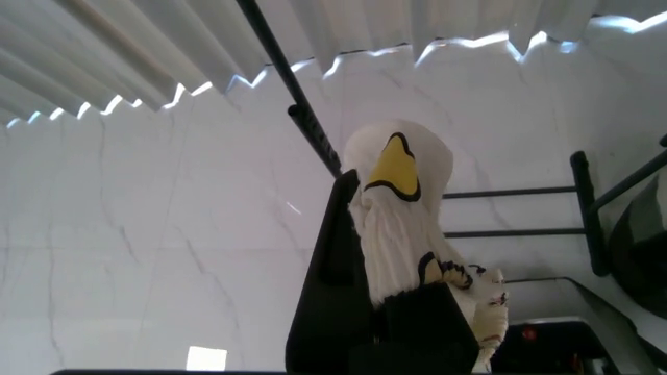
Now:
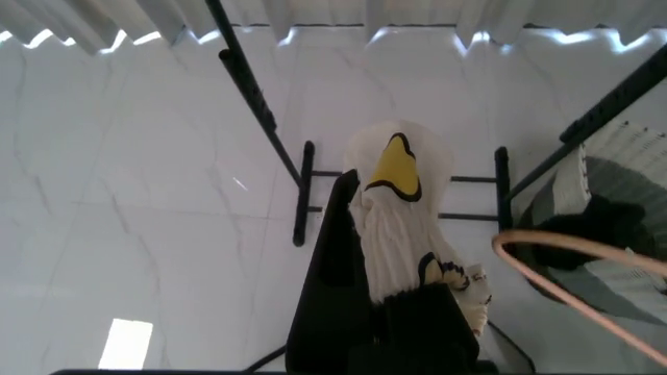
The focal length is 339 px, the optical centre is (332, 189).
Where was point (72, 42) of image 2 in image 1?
[139, 102]
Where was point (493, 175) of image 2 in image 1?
[572, 183]
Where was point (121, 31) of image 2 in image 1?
[180, 86]
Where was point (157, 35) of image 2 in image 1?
[210, 84]
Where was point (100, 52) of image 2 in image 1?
[163, 107]
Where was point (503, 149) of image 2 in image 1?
[580, 153]
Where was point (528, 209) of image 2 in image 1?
[623, 220]
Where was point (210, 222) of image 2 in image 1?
[278, 258]
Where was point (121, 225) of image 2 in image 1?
[197, 268]
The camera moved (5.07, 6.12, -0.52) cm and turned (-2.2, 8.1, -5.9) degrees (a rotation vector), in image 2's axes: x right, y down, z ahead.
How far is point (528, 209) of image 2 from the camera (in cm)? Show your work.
Same point in image 1: (623, 220)
Lens distortion: small
With the camera's turn undone = (623, 220) rotated by (2.2, -8.1, 5.9) degrees = (544, 229)
Parallax in y = 229 - 209 = 20 px
Pixels from centre = 229 - 189 = 40 px
Depth = (focal length * move down - pixels from centre * move ahead) / parallax = (339 * 6.12 - 40 * (-0.52)) / 20 = (2074.68 - (-20.8)) / 20 = 2095.48 / 20 = 104.8 cm
